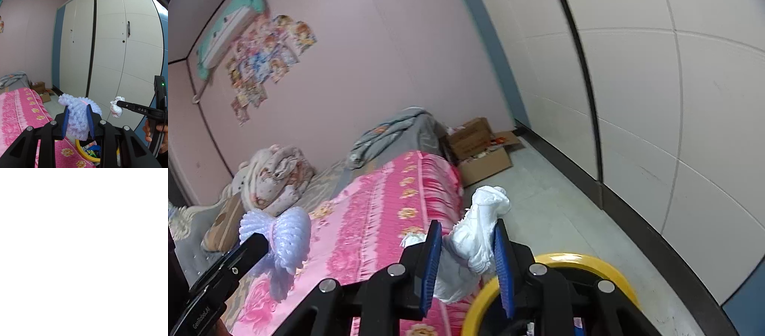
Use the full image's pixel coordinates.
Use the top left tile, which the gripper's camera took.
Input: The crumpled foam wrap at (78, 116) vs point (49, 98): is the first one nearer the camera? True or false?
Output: True
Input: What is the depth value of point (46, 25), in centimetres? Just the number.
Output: 123.8
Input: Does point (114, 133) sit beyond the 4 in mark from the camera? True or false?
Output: False
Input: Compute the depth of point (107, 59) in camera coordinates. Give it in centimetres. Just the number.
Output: 75.8
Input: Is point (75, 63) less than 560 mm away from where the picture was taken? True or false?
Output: False
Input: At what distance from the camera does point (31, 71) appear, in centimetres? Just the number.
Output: 140.3
